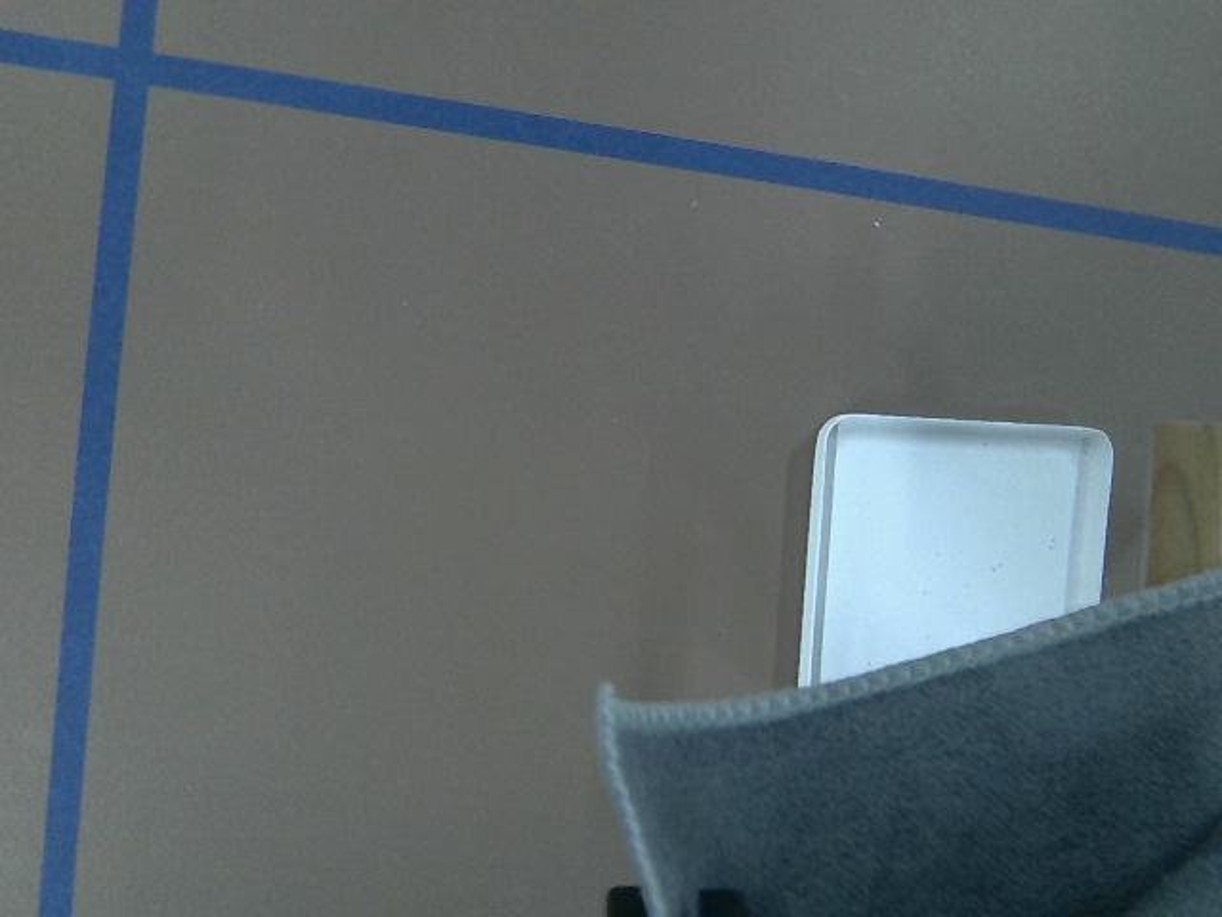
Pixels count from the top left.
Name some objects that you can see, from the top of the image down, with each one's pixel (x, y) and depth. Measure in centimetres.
- wooden block: [1186, 491], 18.3 cm
- white square tray: [928, 535], 31.2 cm

